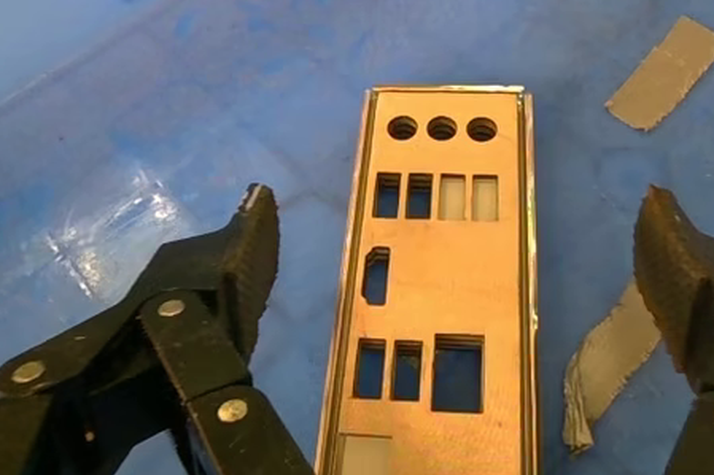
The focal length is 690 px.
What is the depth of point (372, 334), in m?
0.175
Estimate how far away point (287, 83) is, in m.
0.236
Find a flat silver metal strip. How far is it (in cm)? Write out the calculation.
Position in the image: (434, 305)
Edge pixels: (339, 296), (536, 296)
Size in pixels = 536 - 339 = 197 px
Actual size: about 5.1 cm
Depth = focal length * actual size / size in pixels = 690 * 5.1 / 197 = 17.9 cm
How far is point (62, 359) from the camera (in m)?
0.103
